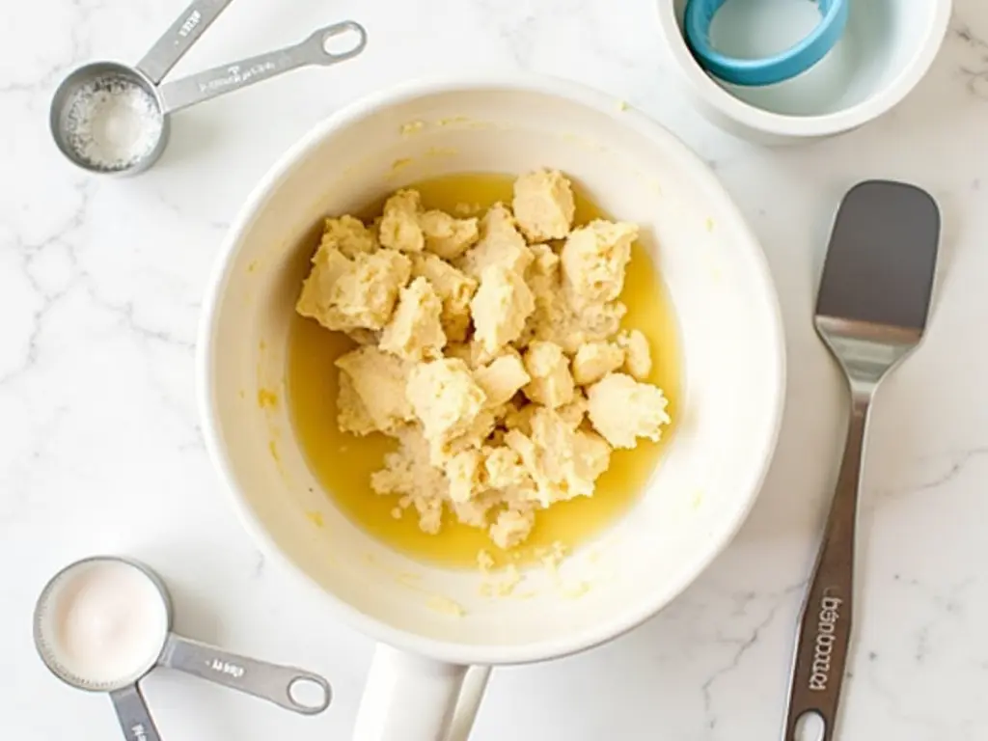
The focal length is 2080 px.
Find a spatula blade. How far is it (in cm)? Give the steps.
Position in the image: (881, 257)
Edge pixels: (865, 320), (899, 183)
Apparent size = sqrt((899 - 865)**2 + (320 - 183)**2) = 141 px
Physical size ~ 4.8 cm
Distance from the camera = focal length * physical size / apparent size = 2080 * 4.8 / 141 = 70.8 cm
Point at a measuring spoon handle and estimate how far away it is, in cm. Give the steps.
Position in the image: (260, 68)
Edge pixels: (162, 99), (366, 33)
Apparent size = sqrt((366 - 162)**2 + (99 - 33)**2) = 214 px
Physical size ~ 7.3 cm
Distance from the camera = focal length * physical size / apparent size = 2080 * 7.3 / 214 = 71.0 cm
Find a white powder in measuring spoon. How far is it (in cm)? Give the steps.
Position in the image: (106, 622)
Edge pixels: (82, 682), (130, 564)
Apparent size = sqrt((130 - 82)**2 + (682 - 564)**2) = 127 px
Physical size ~ 4.4 cm
Distance from the camera = focal length * physical size / apparent size = 2080 * 4.4 / 127 = 72.1 cm
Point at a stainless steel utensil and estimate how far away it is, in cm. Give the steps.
Position in the image: (145, 107)
Edge pixels: (52, 133), (358, 24)
Apparent size = sqrt((358 - 52)**2 + (133 - 24)**2) = 325 px
Physical size ~ 11.3 cm
Distance from the camera = focal length * physical size / apparent size = 2080 * 11.3 / 325 = 72.3 cm
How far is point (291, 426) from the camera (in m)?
0.698
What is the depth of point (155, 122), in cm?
72.2
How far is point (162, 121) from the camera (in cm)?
71.5
